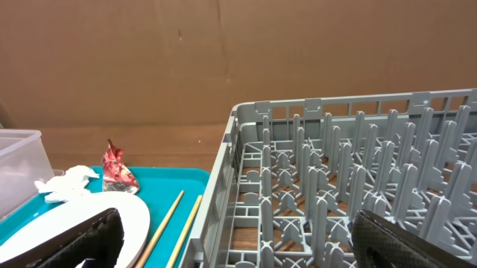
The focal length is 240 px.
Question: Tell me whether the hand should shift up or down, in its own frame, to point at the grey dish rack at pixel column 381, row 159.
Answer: Go down.

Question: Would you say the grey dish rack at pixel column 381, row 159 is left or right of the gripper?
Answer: From what I can see, right.

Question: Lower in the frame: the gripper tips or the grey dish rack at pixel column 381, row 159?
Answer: In the frame, the gripper tips appear lower than the grey dish rack at pixel column 381, row 159.

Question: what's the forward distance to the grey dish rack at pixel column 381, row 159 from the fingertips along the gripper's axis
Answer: Close to 20.4 centimeters.

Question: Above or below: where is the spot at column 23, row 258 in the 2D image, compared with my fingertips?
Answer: The spot at column 23, row 258 appears below the fingertips in the 2D image.

